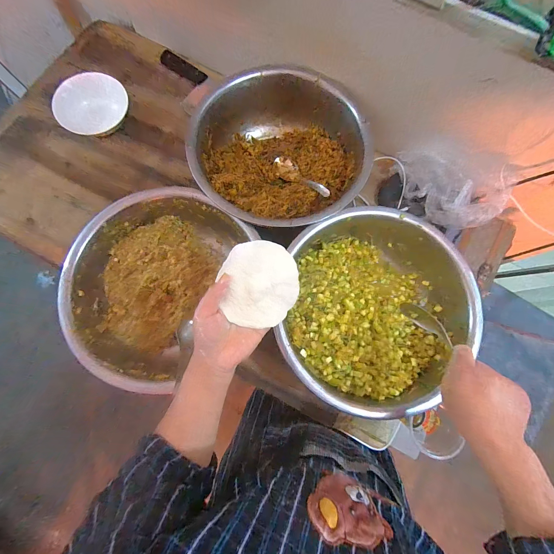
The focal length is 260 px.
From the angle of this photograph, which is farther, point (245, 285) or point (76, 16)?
point (76, 16)

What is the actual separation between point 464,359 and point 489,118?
0.42 m

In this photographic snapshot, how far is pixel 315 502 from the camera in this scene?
0.24 meters

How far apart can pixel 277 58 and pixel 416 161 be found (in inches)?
21.62

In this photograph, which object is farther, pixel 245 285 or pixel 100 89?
pixel 100 89

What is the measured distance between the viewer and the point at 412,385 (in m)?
0.45

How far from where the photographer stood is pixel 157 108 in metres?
0.62

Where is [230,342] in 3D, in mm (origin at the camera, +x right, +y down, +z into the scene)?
(-56, 79, 318)

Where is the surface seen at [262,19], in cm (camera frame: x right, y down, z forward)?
(-4.0, -72.2, 73.6)

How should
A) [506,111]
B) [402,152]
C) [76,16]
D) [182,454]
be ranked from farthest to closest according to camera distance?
1. [76,16]
2. [402,152]
3. [506,111]
4. [182,454]

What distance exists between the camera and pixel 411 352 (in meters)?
0.50

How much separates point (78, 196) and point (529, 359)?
118.7 cm

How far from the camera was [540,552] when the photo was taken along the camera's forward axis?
237mm

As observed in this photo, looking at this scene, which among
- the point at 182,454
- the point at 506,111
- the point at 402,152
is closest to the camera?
the point at 182,454

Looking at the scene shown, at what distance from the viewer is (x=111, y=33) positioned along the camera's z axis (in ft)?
2.19

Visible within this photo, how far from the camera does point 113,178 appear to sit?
594mm

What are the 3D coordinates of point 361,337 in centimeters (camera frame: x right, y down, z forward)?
(13.8, 9.9, 43.1)

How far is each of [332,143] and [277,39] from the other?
1.531ft

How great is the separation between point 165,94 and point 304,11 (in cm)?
45.4

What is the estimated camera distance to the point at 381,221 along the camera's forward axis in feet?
1.70

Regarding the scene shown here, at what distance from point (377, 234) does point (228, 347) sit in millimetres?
383

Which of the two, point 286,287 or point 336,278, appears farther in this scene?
point 336,278

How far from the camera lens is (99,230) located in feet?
1.54
